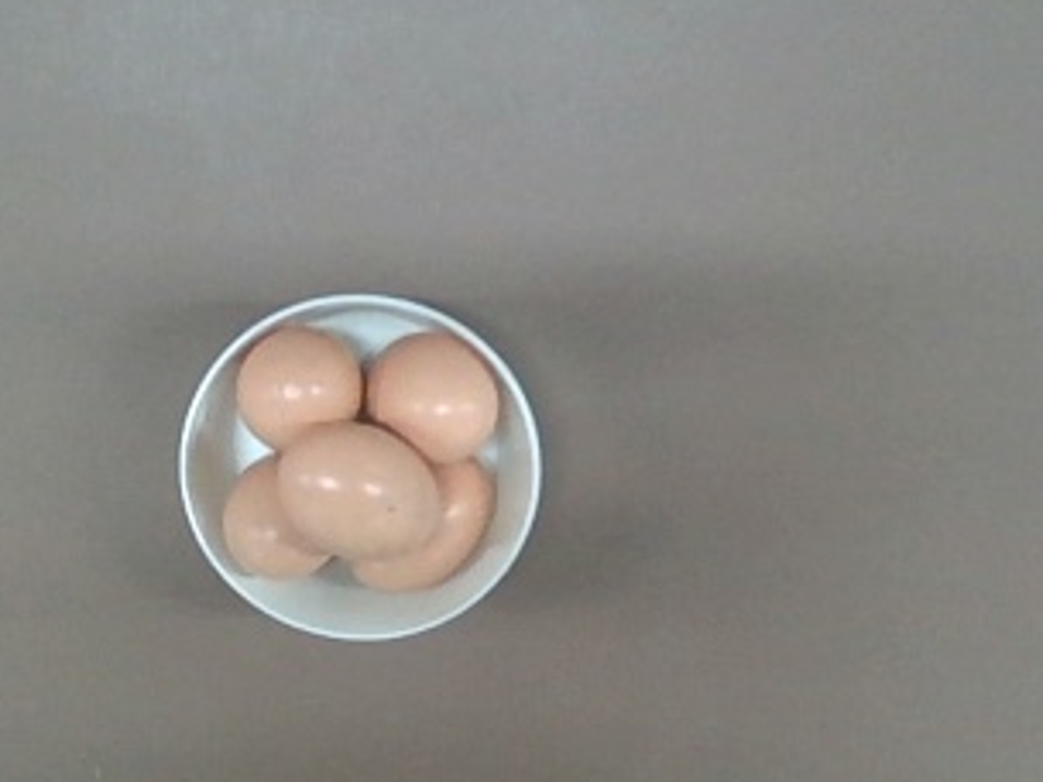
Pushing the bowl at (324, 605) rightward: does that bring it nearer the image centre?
yes

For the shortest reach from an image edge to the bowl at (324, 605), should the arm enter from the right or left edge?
left

